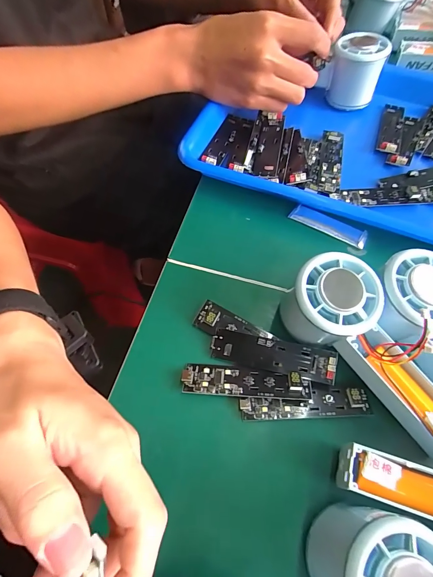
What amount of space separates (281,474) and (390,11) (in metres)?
0.56

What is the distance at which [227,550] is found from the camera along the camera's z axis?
0.19 meters

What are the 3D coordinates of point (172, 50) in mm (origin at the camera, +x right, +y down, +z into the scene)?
(-44, -237, 317)

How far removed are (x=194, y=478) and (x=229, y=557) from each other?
4.6 cm

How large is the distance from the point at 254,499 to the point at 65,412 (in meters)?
0.13

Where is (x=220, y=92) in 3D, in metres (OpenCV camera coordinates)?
(0.004, -0.204, 0.333)

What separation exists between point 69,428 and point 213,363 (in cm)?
11.5

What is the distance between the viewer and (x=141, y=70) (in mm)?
315

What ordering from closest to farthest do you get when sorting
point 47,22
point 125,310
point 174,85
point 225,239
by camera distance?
point 225,239 < point 174,85 < point 47,22 < point 125,310

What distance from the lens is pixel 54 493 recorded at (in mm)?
129

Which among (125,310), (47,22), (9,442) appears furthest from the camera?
(125,310)

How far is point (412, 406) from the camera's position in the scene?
206 mm

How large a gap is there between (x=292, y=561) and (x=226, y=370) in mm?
118

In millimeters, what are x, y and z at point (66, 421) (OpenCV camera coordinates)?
(-71, 63, 151)

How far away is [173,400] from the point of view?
0.762 feet

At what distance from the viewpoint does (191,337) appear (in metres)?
0.26

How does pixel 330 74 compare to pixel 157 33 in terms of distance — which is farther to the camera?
pixel 330 74

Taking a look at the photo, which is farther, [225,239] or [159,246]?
[159,246]

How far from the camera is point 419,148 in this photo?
34.7 centimetres

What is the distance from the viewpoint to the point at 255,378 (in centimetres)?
23.7

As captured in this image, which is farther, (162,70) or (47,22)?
(47,22)

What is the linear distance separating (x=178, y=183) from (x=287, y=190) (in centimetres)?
16.9

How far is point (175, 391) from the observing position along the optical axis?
235 millimetres
